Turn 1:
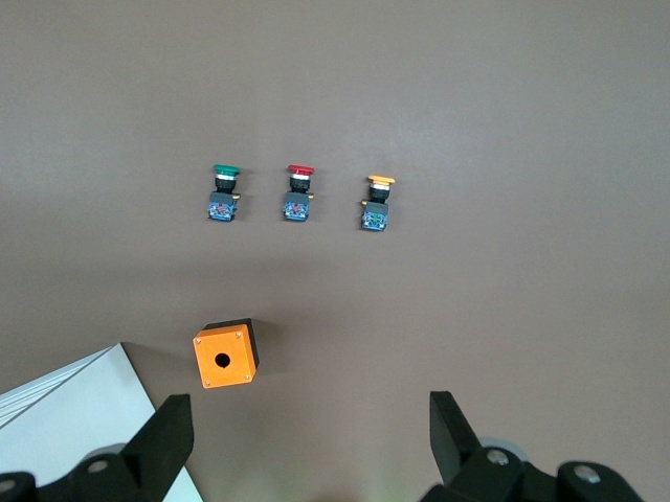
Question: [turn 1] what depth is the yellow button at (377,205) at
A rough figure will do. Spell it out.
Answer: fifty-eight centimetres

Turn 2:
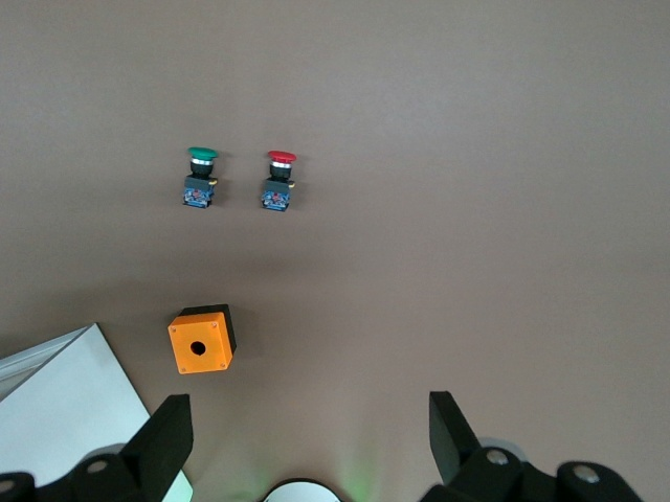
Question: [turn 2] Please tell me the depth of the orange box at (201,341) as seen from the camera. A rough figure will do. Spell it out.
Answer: fifty-seven centimetres

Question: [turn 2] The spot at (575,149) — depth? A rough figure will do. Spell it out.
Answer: fifty-six centimetres

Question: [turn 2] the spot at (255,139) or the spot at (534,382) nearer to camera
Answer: the spot at (255,139)

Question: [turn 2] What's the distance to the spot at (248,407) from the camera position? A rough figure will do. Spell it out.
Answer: sixty-seven centimetres

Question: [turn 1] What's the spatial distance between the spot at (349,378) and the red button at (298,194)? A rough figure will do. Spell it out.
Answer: thirty centimetres

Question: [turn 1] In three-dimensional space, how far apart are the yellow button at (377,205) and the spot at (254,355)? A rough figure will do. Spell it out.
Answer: twenty-nine centimetres

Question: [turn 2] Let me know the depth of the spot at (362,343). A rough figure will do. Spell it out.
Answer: sixty-four centimetres

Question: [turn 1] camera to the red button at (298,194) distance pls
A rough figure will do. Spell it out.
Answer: fifty-eight centimetres

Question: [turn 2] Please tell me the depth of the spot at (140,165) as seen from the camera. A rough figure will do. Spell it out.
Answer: fifty-six centimetres

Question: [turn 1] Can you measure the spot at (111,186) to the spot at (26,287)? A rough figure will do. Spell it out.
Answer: twenty-one centimetres

